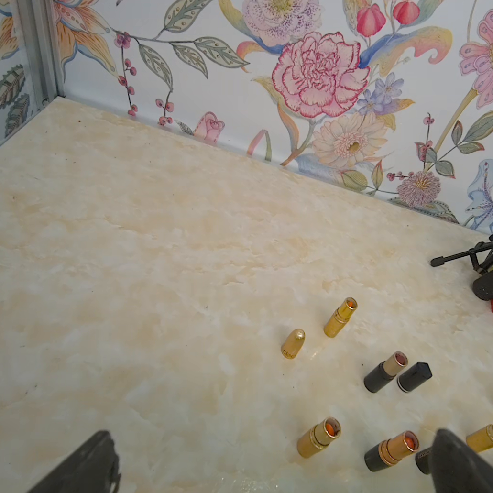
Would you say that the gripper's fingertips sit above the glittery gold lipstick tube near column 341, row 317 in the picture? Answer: no
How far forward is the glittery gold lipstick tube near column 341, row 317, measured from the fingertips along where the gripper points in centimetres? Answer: 25.3 centimeters
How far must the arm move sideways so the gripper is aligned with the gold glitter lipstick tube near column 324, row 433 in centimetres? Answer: 4.2 centimeters to the right
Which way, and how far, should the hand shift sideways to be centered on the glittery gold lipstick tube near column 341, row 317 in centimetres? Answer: 7.9 centimeters to the right
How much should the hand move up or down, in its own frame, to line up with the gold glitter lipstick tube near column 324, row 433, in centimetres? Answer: 15.0 centimeters down
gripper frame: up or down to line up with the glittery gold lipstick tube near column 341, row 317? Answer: down
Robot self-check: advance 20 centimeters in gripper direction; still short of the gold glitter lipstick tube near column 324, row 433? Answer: no
